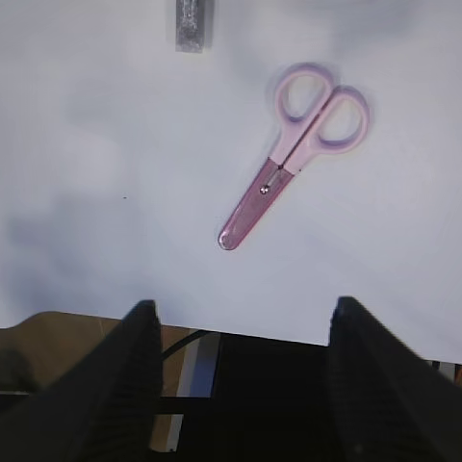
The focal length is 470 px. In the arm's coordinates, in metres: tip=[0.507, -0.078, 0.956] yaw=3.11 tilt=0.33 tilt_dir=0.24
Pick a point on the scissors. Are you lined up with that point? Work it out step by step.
Scissors: at (295, 150)
Spot straight below the gripper: (327, 123)
Error right in the image: about -0.015 m
Error up in the image: about -0.016 m
Image right, in the arm's axes = (cos(yaw), sin(yaw)) = (cos(3.11), sin(3.11)) = (-1.000, 0.032)
Image up, in the arm's axes = (-sin(yaw), cos(yaw)) = (-0.032, -1.000)
Move = error right * image right + error up * image up = -0.015 * (-1.000, 0.032) + (-0.016) * (-0.032, -1.000) = (0.016, 0.016) m
Goal = tip + move = (0.507, -0.078) + (0.016, 0.016) = (0.523, -0.062) m
Length of the move = sqrt(0.016^2 + 0.016^2) = 0.023 m
Lined up (within 0.02 m)? 0.023 >= 0.02, so no
